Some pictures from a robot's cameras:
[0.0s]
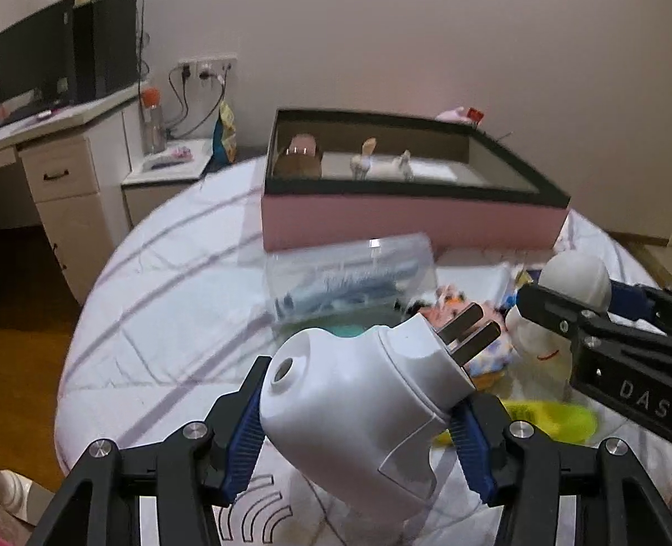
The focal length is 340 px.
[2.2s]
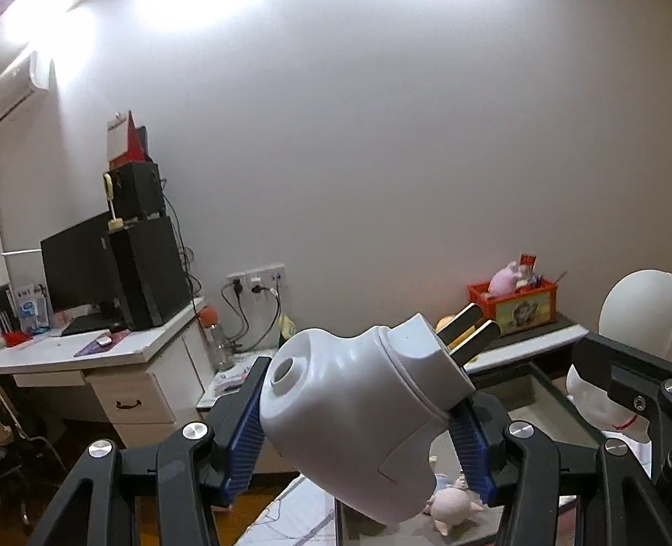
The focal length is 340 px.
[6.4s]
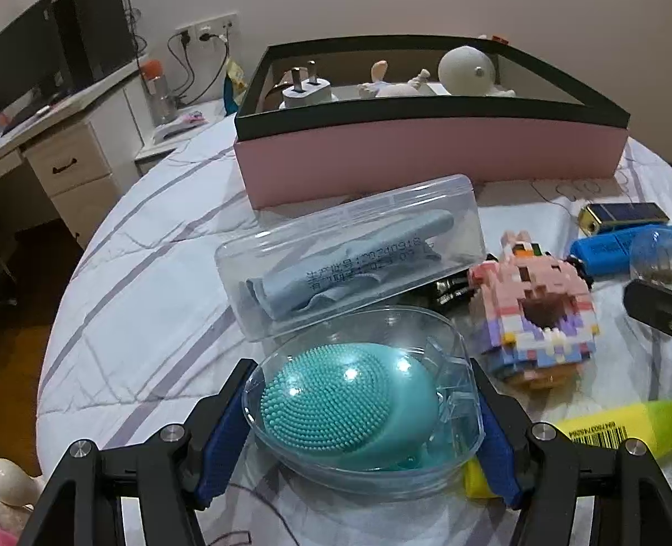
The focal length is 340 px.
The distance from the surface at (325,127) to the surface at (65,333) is 18.3 cm.
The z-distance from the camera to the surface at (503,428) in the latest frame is 7.1 cm.
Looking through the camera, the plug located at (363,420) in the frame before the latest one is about 7.6 cm away.
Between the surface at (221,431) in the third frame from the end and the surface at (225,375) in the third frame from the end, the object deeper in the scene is the surface at (225,375) in the third frame from the end.
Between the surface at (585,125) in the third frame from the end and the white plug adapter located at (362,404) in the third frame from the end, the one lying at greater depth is the surface at (585,125) in the third frame from the end.
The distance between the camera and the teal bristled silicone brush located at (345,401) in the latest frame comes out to 8.7 cm.
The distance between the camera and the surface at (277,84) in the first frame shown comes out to 119.4 cm.
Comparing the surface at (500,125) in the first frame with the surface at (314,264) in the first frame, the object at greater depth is the surface at (500,125) in the first frame.
